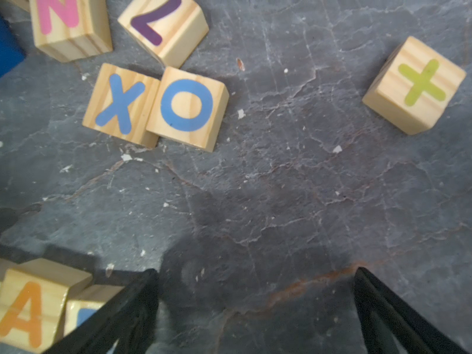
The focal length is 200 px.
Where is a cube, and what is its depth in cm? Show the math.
Location: (191, 101)
Edges: (178, 141), (199, 75)
Span in the image = sqrt((199 - 178)**2 + (141 - 75)**2) = 69 px
Actual span ~ 3.0 cm
Distance from the camera = focal length * actual span / span in the image = 200 * 3.0 / 69 = 8.7 cm
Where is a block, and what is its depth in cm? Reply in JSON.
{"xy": [413, 89], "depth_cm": 8.9}
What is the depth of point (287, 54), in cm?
10.7
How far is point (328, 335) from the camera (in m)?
0.10
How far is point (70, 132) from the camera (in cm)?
10.7
